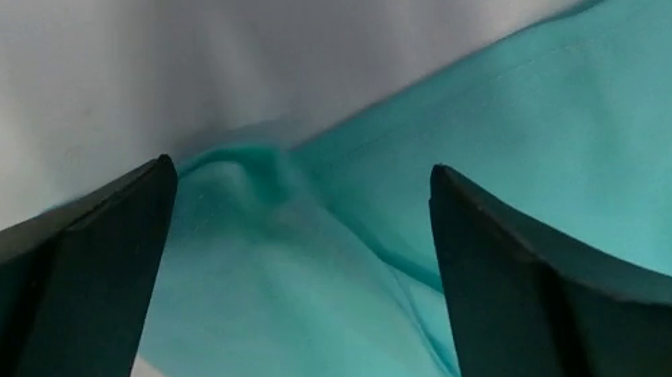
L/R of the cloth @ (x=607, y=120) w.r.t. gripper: right
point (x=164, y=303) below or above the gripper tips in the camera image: below
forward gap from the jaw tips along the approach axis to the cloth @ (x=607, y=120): 1.4 inches
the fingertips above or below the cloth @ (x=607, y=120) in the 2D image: below
